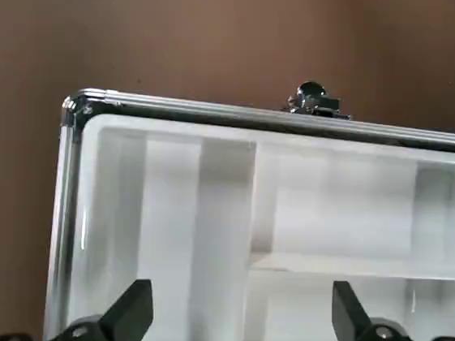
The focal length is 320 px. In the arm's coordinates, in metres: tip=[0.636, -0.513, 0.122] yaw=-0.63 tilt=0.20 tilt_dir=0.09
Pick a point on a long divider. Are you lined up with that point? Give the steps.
Long divider: pixel (248, 284)
Going straight down, the gripper lands at: (239, 268)
Offset right in the picture: about 0.005 m
Offset up in the picture: about -0.011 m
Picture right, in the arm's axes = (cos(yaw), sin(yaw)) = (cos(-0.63), sin(-0.63)) = (0.808, -0.589)
Picture up, in the arm's axes = (-sin(yaw), cos(yaw)) = (0.589, 0.808)
Move = offset right * picture right + offset up * picture up = 0.005 * (0.808, -0.589) + (-0.011) * (0.589, 0.808) = (-0.002, -0.012) m
Target = tip + move = (0.636, -0.513) + (-0.002, -0.012) = (0.634, -0.525) m
Length of the move = sqrt((-0.002)^2 + (-0.012)^2) = 0.012 m
Lined up (within 0.02 m)? 0.012 < 0.02, so yes
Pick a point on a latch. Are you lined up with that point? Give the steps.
Latch: pixel (315, 101)
Going straight down, the gripper lands at: (239, 268)
Offset right in the picture: about 0.038 m
Offset up in the picture: about 0.093 m
Picture right, in the arm's axes = (cos(yaw), sin(yaw)) = (cos(-0.63), sin(-0.63)) = (0.808, -0.589)
Picture up, in the arm's axes = (-sin(yaw), cos(yaw)) = (0.589, 0.808)
Move = offset right * picture right + offset up * picture up = 0.038 * (0.808, -0.589) + 0.093 * (0.589, 0.808) = (0.085, 0.053) m
Target = tip + move = (0.636, -0.513) + (0.085, 0.053) = (0.721, -0.460) m
Length of the move = sqrt(0.085^2 + 0.053^2) = 0.100 m
Lined up (within 0.02 m)? 0.100 >= 0.02, so no
